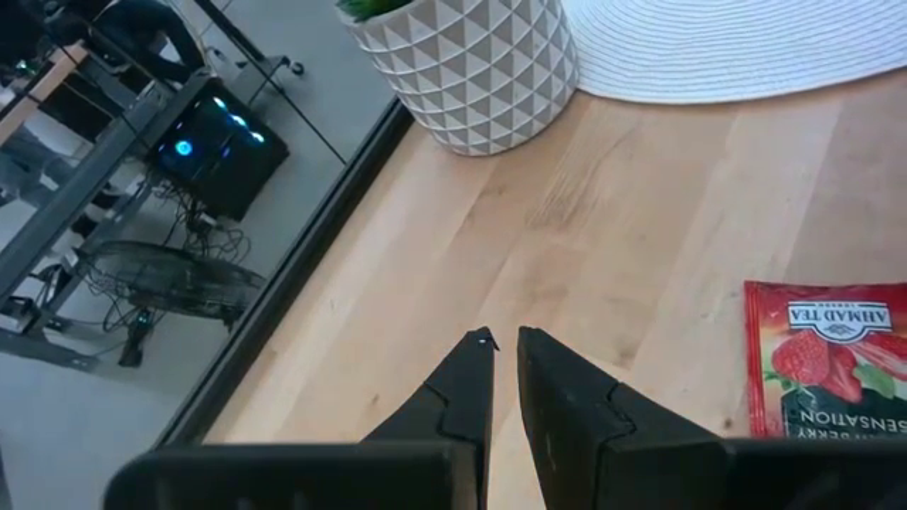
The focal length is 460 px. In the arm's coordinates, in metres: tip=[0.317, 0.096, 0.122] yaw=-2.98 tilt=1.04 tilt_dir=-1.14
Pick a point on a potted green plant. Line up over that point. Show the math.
Potted green plant: pixel (474, 57)
Spot straight below the gripper: (603, 459)
Gap right in the picture ≈ -0.021 m
Gap up in the picture ≈ 0.209 m
Picture right, in the arm's axes = (cos(yaw), sin(yaw)) = (cos(-2.98), sin(-2.98)) = (-0.987, -0.161)
Picture up, in the arm's axes = (-sin(yaw), cos(yaw)) = (0.161, -0.987)
Move = gap right × picture right + gap up × picture up = -0.021 × (-0.987, -0.161) + 0.209 × (0.161, -0.987) = (0.054, -0.203) m
New position = tip + move = (0.317, 0.096) + (0.054, -0.203) = (0.371, -0.107) m
Distance to move = √(0.054² + (-0.203)²) = 0.210 m
Lined up before the move (within 0.02 m)? 0.210 ≥ 0.02, so no
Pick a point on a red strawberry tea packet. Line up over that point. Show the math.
Red strawberry tea packet: pixel (826, 332)
Spot straight below the gripper: (603, 459)
Gap right in the picture ≈ 0.099 m
Gap up in the picture ≈ 0.037 m
Picture right, in the arm's axes = (cos(yaw), sin(yaw)) = (cos(-2.98), sin(-2.98)) = (-0.987, -0.161)
Picture up, in the arm's axes = (-sin(yaw), cos(yaw)) = (0.161, -0.987)
Move = gap right × picture right + gap up × picture up = 0.099 × (-0.987, -0.161) + 0.037 × (0.161, -0.987) = (-0.092, -0.052) m
New position = tip + move = (0.317, 0.096) + (-0.092, -0.052) = (0.225, 0.044) m
Distance to move = √((-0.092)² + (-0.052)²) = 0.106 m
Lined up before the move (within 0.02 m)? 0.106 ≥ 0.02, so no
